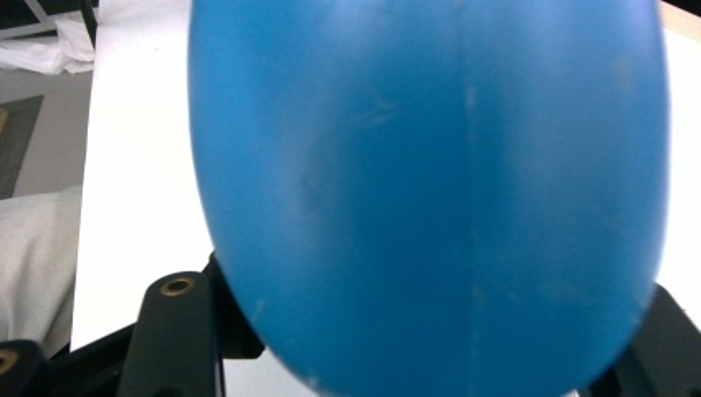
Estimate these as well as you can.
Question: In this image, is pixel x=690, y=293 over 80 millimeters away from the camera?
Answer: yes

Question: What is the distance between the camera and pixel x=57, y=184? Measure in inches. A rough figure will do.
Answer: Looks like 44 inches.

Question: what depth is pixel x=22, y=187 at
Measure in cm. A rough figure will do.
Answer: It's about 112 centimeters away.

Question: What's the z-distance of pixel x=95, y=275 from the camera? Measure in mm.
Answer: Roughly 202 millimeters from the viewpoint.

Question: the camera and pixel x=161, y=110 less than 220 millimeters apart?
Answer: no

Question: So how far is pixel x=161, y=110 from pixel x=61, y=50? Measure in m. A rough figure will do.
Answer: My estimate is 1.72 meters.

